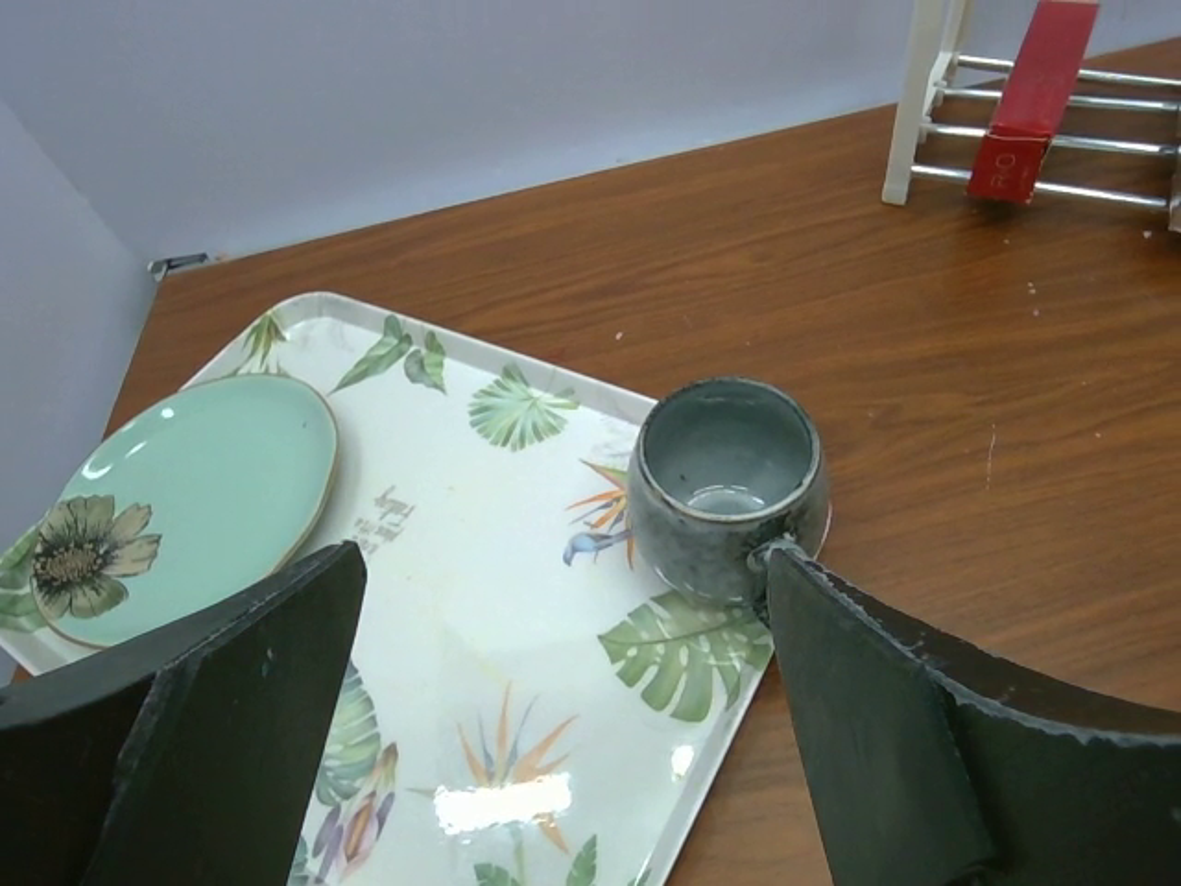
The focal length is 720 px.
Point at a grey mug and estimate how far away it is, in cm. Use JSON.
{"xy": [724, 484], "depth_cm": 39.2}
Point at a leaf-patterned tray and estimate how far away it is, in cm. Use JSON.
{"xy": [537, 741], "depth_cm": 33.9}
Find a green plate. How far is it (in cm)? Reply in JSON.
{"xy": [187, 508], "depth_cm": 45.3}
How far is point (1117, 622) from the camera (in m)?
0.332
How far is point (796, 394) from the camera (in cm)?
44.5
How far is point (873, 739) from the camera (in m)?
0.094
